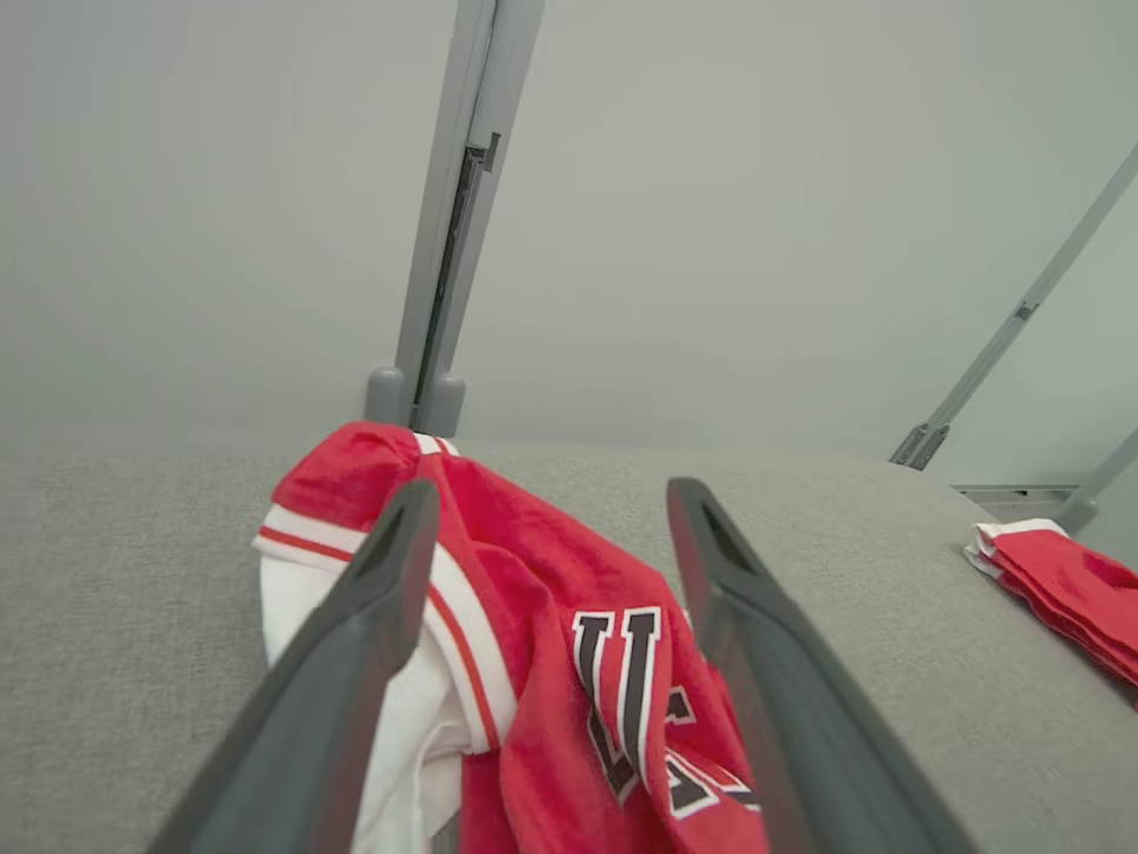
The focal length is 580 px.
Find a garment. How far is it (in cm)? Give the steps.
Pixel: (590, 733)
Edges: (403, 732), (657, 573)
Size in the image = √((657 - 403)² + (732 - 573)²) = 300 px
Actual size ≈ 9.7 cm
Distance from the camera = focal length × actual size / size in the image = 580 × 9.7 / 300 = 18.8 cm
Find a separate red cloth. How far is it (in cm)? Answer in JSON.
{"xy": [1080, 588], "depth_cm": 40.8}
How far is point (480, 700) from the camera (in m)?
0.18
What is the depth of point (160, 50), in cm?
43.4
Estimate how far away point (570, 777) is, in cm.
16.6
